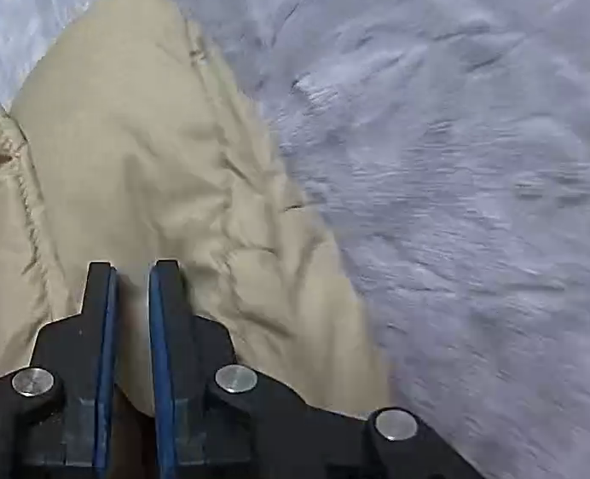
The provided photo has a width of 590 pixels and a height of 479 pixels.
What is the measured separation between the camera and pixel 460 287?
153 mm

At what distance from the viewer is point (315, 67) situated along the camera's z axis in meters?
0.17

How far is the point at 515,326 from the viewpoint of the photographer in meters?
0.14

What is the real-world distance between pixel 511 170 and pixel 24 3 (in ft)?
1.07

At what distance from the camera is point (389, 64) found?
155 millimetres

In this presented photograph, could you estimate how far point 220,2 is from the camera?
7.53 inches

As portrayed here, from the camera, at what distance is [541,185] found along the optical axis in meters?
0.13

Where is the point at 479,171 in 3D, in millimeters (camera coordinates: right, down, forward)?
(53, -17, 143)

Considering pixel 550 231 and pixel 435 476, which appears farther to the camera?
pixel 550 231

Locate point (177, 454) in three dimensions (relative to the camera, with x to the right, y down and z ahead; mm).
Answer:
(-15, 32, 72)

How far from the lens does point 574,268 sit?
128 millimetres

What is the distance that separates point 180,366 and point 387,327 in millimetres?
97

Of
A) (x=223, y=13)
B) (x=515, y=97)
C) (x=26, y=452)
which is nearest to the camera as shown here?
(x=26, y=452)

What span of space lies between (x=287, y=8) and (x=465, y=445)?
0.16 m

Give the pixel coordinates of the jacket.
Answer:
(125, 146)

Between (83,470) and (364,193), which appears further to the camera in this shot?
(364,193)

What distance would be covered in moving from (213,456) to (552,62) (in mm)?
119

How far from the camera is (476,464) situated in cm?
15.2
